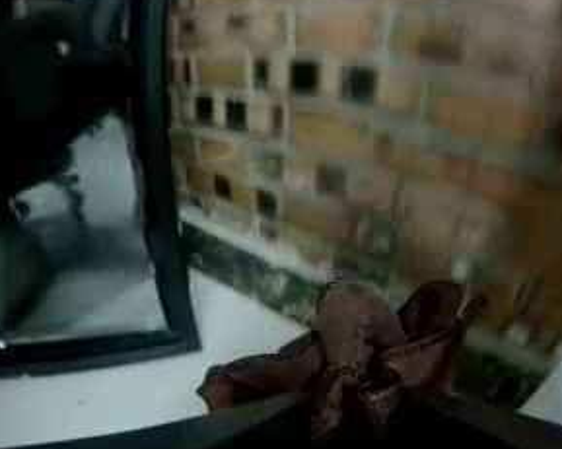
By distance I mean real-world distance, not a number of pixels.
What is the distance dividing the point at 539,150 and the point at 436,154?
0.348ft

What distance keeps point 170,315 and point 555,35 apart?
1.793 feet

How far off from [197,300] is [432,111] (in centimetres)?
50.5

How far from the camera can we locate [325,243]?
41.5cm

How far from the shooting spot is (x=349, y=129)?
332 millimetres

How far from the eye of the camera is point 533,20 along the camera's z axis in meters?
0.171

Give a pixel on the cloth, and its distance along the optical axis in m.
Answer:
(354, 348), 0.092 m

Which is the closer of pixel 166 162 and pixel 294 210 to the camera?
pixel 166 162

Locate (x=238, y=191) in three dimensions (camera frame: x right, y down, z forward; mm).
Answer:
(-70, -54, 492)

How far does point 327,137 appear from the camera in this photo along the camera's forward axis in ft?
1.163

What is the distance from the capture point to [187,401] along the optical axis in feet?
1.242

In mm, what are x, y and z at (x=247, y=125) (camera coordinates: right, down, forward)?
(-51, -144, 430)

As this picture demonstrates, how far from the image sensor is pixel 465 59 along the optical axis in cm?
22.5

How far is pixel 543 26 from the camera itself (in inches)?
6.58

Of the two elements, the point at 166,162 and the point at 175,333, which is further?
the point at 175,333

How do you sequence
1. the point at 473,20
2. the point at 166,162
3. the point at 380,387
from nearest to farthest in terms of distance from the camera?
1. the point at 380,387
2. the point at 473,20
3. the point at 166,162

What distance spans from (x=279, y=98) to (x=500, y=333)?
42.2 cm

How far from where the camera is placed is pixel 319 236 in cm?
41.6
